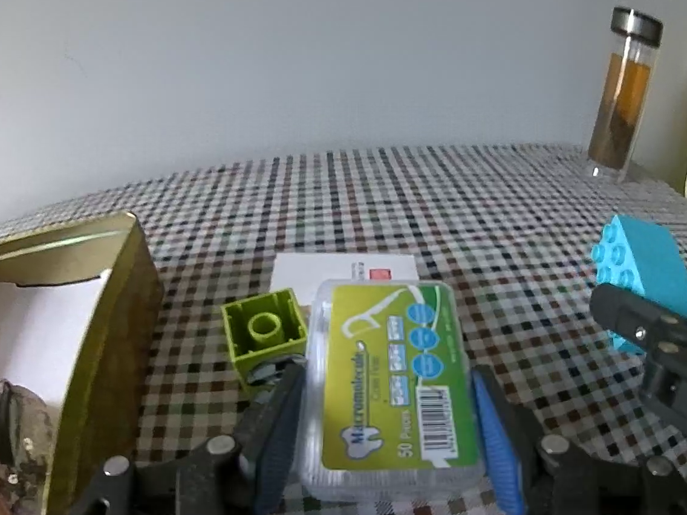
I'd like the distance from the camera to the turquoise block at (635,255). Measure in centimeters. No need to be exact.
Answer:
The camera is 14 centimeters from the turquoise block at (635,255).
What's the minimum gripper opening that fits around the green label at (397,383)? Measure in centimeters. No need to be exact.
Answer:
Maybe 4 centimeters.
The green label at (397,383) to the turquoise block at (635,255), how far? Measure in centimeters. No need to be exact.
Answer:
Roughly 12 centimeters in a straight line.
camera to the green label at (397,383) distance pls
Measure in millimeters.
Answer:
About 106 millimeters from the camera.
